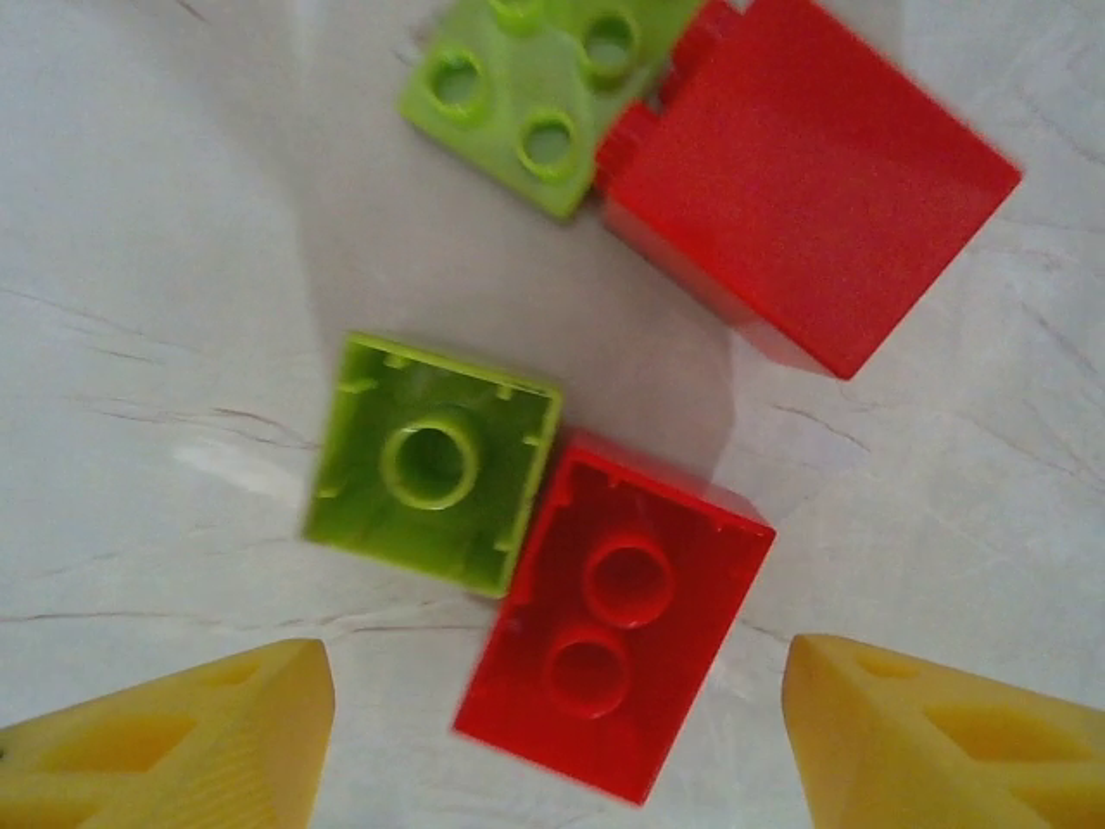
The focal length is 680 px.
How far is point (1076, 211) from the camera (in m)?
0.108
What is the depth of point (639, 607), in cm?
10.0
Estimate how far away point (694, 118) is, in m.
0.079
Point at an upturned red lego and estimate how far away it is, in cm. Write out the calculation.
Pixel: (613, 624)
Endpoints: (512, 579), (712, 661)
Apparent size = √((712 - 512)² + (661 - 579)²) = 216 px
Physical size ≈ 3.2 cm
Depth = focal length · physical size / apparent size = 680 · 3.2 / 216 = 10.1 cm
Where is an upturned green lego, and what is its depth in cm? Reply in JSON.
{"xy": [434, 463], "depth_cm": 11.3}
